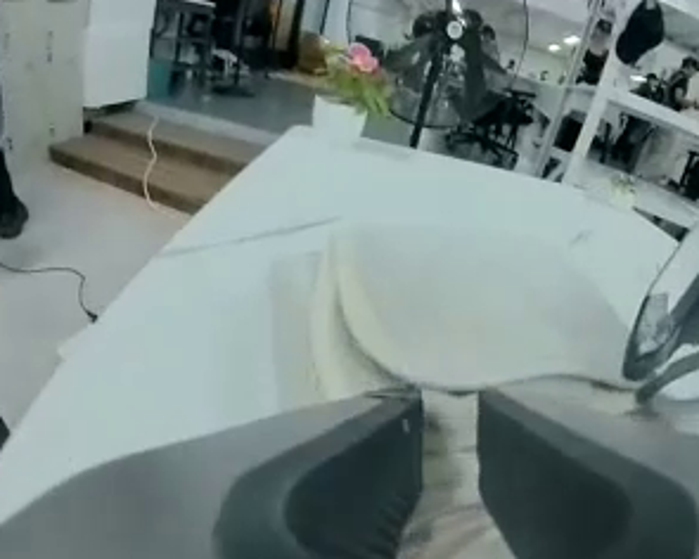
1. What's the distance to point (136, 178) from the camera position (centimetres)? A rough figure will do. Digits only.
182
2. How far is point (114, 183) to point (254, 377) (centimetres)? A rough figure will do. Digits only.
220
3. Estimate how far point (136, 178) lies from point (247, 256) in the physical scene. [centimetres] A rough figure will do. Digits only.
195
4. Work out how far point (247, 256) is from the camera's viewpoint. [centimetres] A rough figure will do. Digits only.
27
